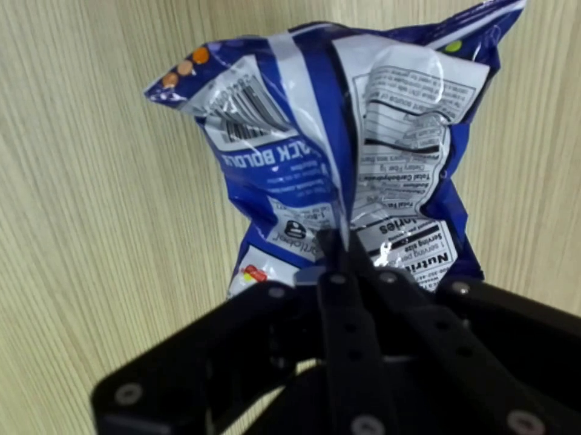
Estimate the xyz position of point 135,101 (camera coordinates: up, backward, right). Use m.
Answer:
(0.074, -0.274, -0.098)

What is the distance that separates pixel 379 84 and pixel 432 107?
0.065 ft

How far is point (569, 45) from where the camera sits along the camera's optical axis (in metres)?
0.286

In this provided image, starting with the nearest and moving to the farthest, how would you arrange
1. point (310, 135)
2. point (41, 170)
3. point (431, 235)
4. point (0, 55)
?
point (310, 135)
point (431, 235)
point (0, 55)
point (41, 170)

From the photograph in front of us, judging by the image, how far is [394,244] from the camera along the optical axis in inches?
6.90

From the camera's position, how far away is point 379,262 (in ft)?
0.570

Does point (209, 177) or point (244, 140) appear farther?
point (209, 177)

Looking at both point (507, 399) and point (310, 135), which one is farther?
point (310, 135)

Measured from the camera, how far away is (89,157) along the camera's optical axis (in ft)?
0.938

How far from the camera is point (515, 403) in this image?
3.07 inches

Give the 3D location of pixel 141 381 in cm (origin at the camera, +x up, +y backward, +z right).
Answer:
(-3.3, -8.8, -3.0)

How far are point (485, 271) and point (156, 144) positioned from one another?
26.4 cm

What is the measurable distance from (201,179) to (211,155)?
0.019 meters

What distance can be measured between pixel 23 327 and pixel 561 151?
41.9 centimetres

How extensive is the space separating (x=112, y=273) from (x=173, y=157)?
10.5cm

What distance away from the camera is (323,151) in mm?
147

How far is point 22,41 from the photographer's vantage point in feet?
0.826

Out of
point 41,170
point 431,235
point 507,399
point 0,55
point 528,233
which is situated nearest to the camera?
point 507,399

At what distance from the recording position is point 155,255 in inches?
12.73

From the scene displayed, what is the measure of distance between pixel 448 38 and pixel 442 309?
0.302ft

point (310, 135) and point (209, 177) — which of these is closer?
point (310, 135)

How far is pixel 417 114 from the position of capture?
15.1 centimetres

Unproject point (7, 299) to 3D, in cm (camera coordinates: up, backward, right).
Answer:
(-6.4, -32.6, -21.8)
